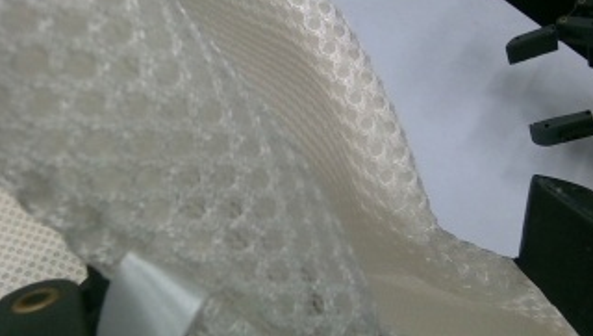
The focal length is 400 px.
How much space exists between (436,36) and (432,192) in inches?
6.82

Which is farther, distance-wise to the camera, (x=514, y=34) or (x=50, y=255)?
(x=514, y=34)

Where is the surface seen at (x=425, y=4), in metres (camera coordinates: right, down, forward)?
(0.130, -0.164, 0.395)

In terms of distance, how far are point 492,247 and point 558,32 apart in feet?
0.621

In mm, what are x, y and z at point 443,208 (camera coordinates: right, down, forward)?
(105, 29, 279)

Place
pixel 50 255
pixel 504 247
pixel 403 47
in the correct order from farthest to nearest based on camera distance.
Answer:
1. pixel 403 47
2. pixel 504 247
3. pixel 50 255

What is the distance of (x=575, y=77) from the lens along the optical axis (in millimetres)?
389

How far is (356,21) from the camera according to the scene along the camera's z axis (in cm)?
35.5

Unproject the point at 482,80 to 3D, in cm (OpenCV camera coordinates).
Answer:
(17.2, -8.1, 35.8)

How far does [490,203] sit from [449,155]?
4.7 centimetres

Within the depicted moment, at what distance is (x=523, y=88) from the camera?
0.366 m

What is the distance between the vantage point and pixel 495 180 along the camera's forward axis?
11.93 inches

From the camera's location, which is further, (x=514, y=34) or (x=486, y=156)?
(x=514, y=34)

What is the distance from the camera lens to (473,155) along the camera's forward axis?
31.1 centimetres

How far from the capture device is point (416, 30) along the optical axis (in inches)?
14.64

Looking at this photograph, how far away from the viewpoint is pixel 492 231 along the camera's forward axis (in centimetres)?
27.9

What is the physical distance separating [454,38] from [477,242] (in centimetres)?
21.0

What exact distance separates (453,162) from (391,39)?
0.128 m

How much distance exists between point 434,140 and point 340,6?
0.493 feet

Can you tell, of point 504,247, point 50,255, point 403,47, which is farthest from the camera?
point 403,47

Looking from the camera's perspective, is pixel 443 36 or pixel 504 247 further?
pixel 443 36

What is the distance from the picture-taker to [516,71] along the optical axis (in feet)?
1.235

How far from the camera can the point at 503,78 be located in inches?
14.42
